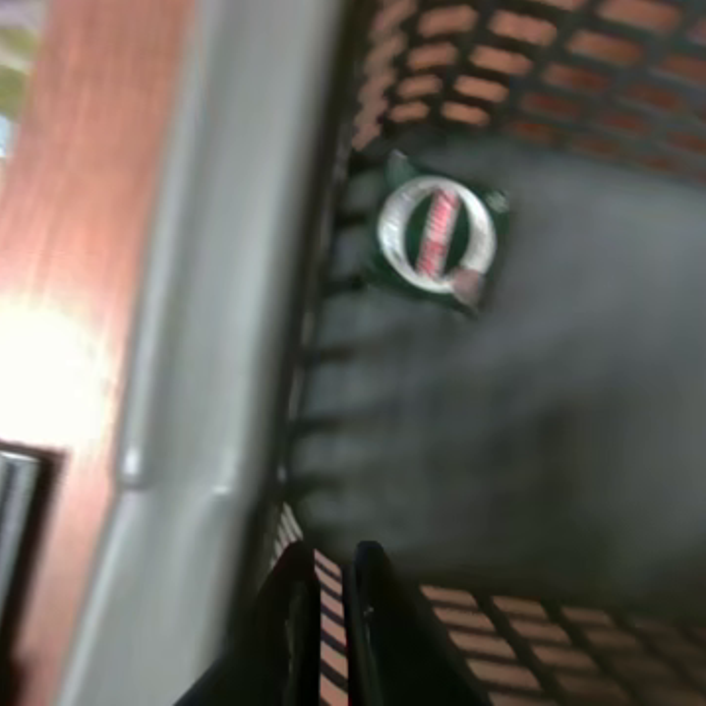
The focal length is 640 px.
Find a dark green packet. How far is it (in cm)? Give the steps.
Position in the image: (441, 227)
Opposite edges: (378, 215), (495, 254)
Size in pixels = √((495 - 378)² + (254 - 215)²) = 123 px
Actual size ≈ 6.1 cm
Distance from the camera = focal length × actual size / size in pixels = 640 × 6.1 / 123 = 31.7 cm
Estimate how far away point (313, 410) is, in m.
0.31
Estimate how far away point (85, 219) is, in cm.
33.7
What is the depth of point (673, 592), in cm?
32.8
